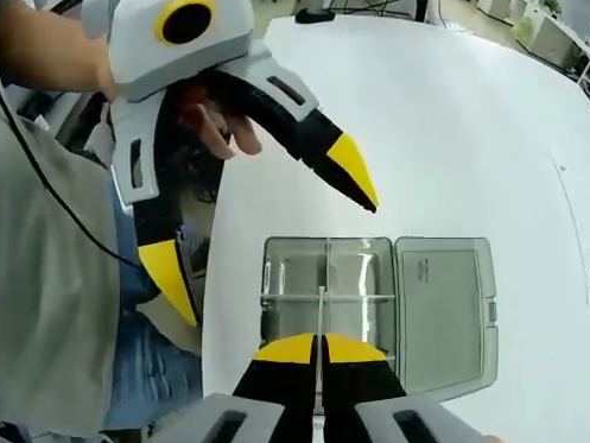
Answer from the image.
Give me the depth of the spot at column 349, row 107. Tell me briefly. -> Measured from the camera, the spot at column 349, row 107 is 34.3 centimeters away.
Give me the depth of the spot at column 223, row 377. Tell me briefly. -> Measured from the camera, the spot at column 223, row 377 is 22.4 centimeters away.
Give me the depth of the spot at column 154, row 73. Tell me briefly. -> Measured from the camera, the spot at column 154, row 73 is 9.1 centimeters away.
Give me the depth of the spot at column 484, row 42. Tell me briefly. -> Measured from the camera, the spot at column 484, row 42 is 43.4 centimeters away.
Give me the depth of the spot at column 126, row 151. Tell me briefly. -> Measured from the camera, the spot at column 126, row 151 is 10.3 centimeters away.
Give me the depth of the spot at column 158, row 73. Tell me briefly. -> Measured from the camera, the spot at column 158, row 73 is 9.3 centimeters away.
